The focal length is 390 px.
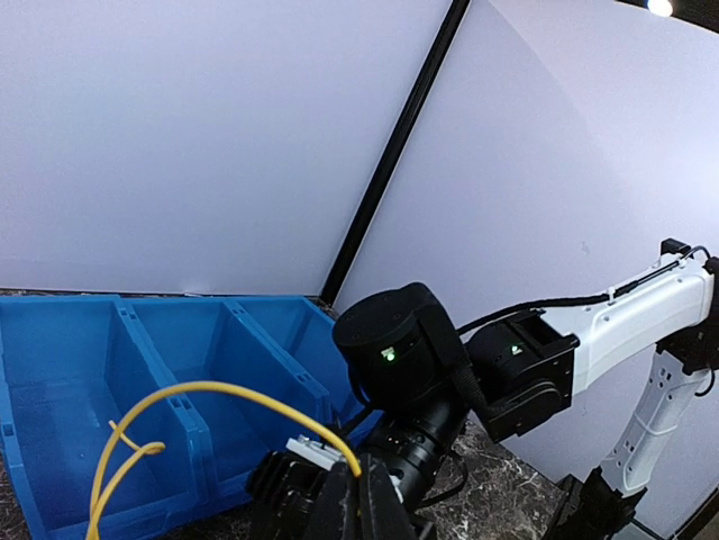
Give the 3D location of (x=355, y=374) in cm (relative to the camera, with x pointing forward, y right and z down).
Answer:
(23.5, 0.3, 6.4)

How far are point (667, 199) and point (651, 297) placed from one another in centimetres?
45.5

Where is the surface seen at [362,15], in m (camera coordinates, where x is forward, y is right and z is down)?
(0.669, 0.025, -0.523)

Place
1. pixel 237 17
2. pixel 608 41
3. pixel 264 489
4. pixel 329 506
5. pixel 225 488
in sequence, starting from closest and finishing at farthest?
pixel 329 506 < pixel 264 489 < pixel 225 488 < pixel 237 17 < pixel 608 41

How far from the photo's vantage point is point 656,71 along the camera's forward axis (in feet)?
1.692

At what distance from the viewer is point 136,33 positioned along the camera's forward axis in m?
0.427

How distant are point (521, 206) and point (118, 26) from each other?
2.555 ft

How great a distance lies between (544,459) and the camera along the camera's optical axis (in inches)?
25.47

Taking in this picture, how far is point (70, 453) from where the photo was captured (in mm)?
278

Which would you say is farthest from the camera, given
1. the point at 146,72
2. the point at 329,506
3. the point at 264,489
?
the point at 146,72

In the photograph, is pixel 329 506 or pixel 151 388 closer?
pixel 329 506

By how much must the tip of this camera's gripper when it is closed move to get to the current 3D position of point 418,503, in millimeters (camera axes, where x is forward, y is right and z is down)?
(123, 42, 95)

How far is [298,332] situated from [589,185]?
23.67 inches

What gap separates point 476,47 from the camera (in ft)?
2.586

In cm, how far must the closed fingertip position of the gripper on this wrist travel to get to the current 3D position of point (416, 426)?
15.5

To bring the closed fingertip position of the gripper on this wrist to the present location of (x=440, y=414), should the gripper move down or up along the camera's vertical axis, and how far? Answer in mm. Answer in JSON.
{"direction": "down", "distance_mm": 41}

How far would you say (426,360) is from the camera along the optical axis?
0.745 ft

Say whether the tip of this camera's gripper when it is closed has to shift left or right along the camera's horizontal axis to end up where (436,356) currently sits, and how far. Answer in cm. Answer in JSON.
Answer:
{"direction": "right", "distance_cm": 5.0}

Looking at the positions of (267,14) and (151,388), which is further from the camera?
(267,14)

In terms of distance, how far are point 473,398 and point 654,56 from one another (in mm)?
783

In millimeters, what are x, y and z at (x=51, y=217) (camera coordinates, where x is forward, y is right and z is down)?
(466, -460, -83)

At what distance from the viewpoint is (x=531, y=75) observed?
0.700 m

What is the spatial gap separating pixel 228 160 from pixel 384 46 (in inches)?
16.91

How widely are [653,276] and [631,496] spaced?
0.976 ft

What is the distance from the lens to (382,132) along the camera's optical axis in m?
0.885

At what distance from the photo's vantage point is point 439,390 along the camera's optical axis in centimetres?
23.9

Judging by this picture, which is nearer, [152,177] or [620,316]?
[620,316]
